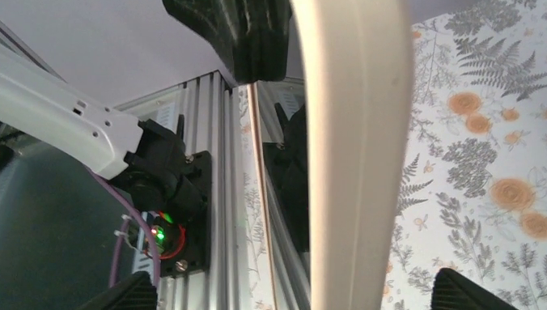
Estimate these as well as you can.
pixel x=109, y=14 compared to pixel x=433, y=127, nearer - pixel x=433, y=127
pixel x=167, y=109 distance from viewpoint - 0.692 m
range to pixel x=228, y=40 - 0.077 m
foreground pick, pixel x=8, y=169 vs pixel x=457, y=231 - pixel x=457, y=231
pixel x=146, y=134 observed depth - 0.407 m
